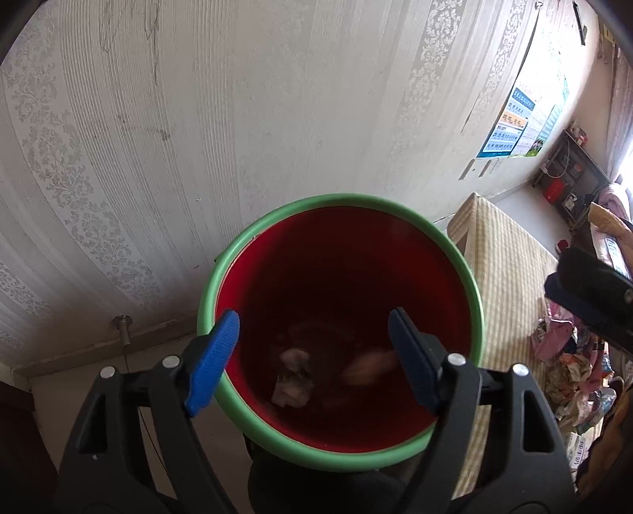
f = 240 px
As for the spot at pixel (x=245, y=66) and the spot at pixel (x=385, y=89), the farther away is the spot at pixel (x=385, y=89).
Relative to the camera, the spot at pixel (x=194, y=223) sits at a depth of 327 mm.
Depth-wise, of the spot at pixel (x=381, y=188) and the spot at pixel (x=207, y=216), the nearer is the spot at pixel (x=207, y=216).
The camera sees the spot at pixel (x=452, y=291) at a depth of 218 mm.
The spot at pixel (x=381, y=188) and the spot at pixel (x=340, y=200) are 284 mm apart.
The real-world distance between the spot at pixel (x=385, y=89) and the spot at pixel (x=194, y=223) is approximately 343 mm.
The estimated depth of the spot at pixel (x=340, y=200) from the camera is 247 mm.
